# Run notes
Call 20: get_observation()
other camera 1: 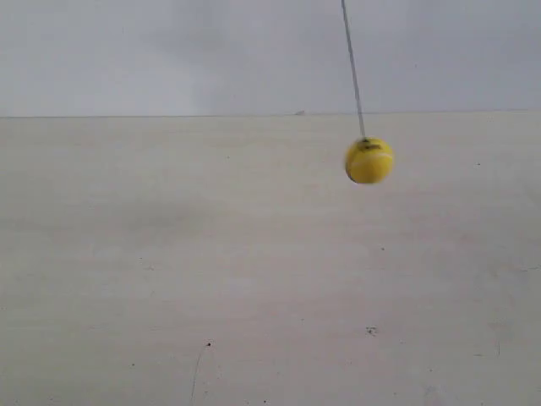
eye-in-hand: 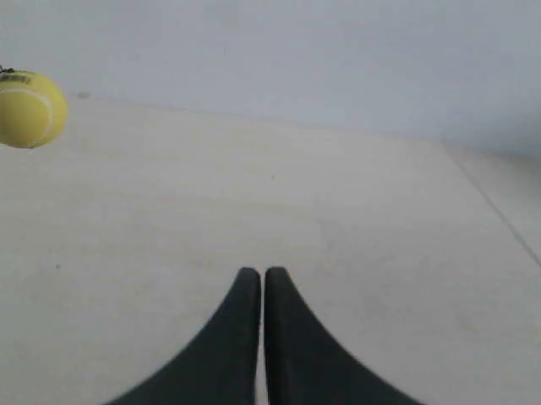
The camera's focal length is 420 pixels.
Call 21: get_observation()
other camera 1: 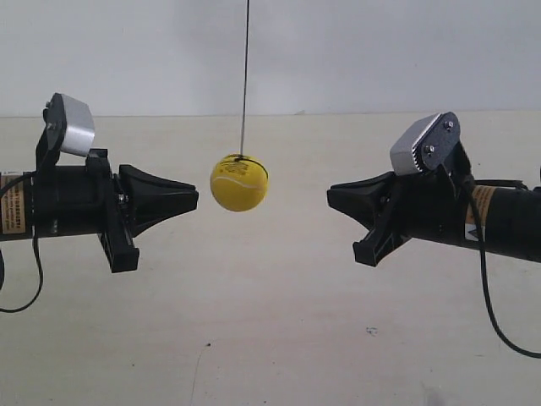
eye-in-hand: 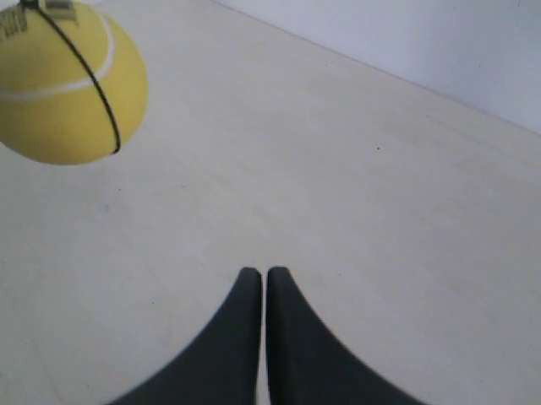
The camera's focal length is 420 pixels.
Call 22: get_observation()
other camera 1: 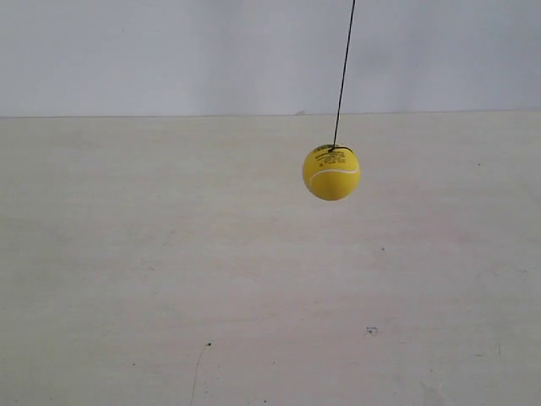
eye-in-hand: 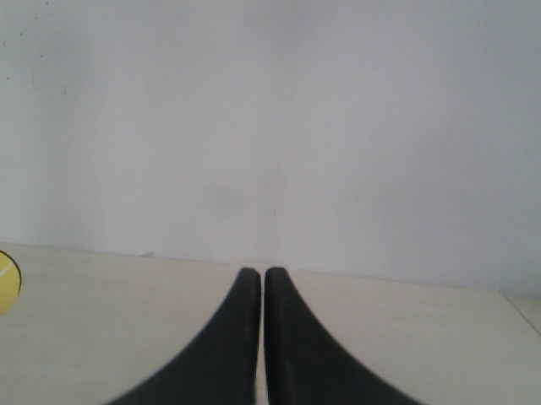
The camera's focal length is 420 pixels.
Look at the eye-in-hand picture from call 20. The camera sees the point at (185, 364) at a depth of 70 mm.
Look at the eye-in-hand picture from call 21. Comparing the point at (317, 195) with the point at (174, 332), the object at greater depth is the point at (317, 195).
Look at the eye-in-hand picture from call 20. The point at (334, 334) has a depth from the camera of 346 mm.
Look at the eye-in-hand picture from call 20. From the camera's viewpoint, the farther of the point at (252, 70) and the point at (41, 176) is the point at (252, 70).
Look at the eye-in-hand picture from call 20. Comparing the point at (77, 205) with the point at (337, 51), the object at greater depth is the point at (337, 51).
